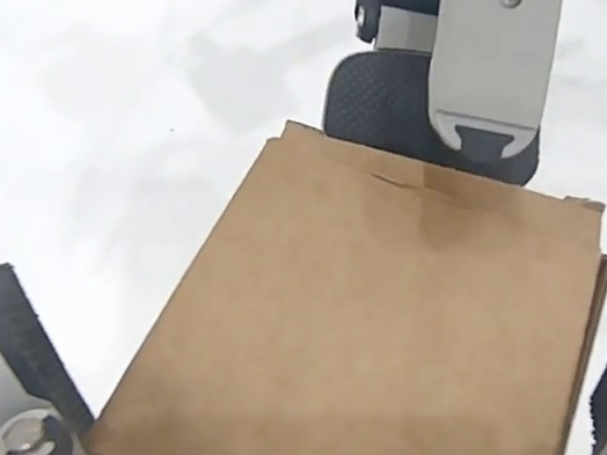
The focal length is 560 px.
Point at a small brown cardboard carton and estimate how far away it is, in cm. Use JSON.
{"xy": [357, 357], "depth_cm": 10.5}
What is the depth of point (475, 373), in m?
0.105
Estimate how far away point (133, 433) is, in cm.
9.9
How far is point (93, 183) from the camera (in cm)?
22.4
